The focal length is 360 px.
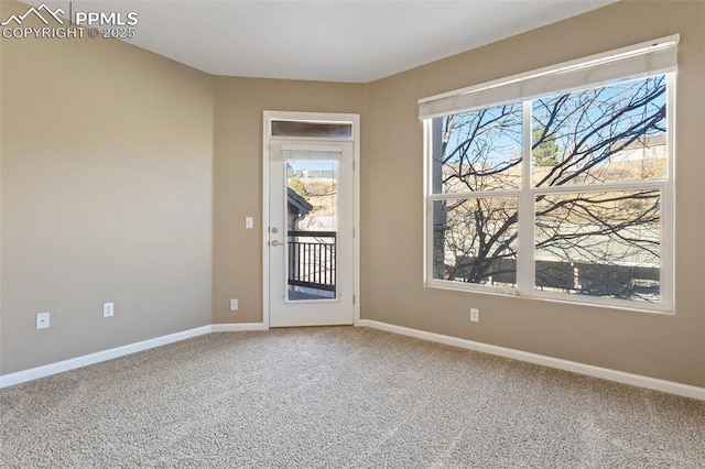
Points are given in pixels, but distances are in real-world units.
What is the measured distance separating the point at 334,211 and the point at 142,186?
1764 millimetres

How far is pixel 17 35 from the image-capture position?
7.87ft

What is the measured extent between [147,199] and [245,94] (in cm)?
142

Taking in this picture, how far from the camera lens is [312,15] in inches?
103

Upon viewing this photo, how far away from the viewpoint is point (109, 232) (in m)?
2.90

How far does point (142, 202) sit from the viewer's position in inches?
122

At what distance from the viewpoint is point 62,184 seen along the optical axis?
262 centimetres

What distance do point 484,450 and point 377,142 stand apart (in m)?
2.88

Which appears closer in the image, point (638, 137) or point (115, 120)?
point (638, 137)

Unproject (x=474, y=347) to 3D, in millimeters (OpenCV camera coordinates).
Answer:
(1051, 975, 3135)

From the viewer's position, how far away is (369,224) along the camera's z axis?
385 cm

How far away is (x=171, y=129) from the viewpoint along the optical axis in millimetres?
3305

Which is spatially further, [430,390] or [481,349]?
[481,349]

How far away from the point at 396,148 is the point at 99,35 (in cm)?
262

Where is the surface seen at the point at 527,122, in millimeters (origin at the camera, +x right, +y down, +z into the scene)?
(1401, -897, 2912)

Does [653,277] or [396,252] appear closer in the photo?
[653,277]

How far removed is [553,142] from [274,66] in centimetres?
252

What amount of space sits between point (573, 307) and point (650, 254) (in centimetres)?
60

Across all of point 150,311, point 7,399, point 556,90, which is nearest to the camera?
point 7,399

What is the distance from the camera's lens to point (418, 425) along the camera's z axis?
6.36 feet

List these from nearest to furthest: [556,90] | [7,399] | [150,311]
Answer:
[7,399]
[556,90]
[150,311]

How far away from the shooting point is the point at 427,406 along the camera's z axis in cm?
214

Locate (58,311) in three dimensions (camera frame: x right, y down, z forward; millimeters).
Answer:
(-2124, 554, 2627)
